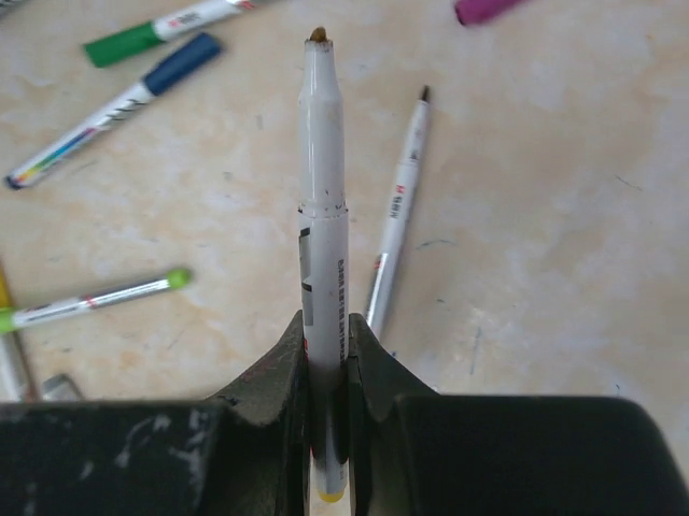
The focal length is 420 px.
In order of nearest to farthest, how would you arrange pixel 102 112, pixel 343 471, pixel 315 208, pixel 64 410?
pixel 64 410 < pixel 315 208 < pixel 343 471 < pixel 102 112

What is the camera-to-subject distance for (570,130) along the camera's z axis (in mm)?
183

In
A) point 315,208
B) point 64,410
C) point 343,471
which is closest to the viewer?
point 64,410

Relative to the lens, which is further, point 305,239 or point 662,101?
point 662,101

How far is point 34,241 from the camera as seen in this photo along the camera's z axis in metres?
0.239

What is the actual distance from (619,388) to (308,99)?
0.198 metres

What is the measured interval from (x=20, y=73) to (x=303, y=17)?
0.525ft

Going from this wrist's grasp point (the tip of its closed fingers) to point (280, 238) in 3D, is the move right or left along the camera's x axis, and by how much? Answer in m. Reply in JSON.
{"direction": "left", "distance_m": 0.028}

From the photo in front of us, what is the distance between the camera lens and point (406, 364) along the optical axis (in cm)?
21.0

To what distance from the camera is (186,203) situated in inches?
8.65

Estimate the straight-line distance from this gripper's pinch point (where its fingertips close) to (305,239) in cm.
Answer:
6.6

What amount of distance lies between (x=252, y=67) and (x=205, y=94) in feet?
0.092

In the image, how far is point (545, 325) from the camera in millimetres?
195

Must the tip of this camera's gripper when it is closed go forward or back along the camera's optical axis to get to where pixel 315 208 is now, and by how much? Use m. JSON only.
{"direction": "back", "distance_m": 0.065}

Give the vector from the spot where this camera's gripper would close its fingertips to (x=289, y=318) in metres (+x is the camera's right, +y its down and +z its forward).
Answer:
(-0.025, 0.009, 0.069)

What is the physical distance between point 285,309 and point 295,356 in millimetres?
119

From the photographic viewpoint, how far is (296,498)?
0.078m

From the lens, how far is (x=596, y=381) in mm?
194

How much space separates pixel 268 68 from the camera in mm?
203

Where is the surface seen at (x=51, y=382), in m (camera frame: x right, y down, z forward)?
(-0.170, 0.070, 0.241)

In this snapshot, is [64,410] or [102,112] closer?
[64,410]

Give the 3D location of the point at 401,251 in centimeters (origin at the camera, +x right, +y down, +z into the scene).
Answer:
(2.7, -0.5, 20.3)

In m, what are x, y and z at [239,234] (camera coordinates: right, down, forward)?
(-0.054, -0.014, 0.217)

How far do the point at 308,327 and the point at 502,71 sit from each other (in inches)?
6.09

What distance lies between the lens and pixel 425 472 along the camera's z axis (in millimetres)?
34

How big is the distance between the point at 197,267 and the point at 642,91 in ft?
0.729

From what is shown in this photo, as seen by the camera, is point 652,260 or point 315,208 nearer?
point 315,208
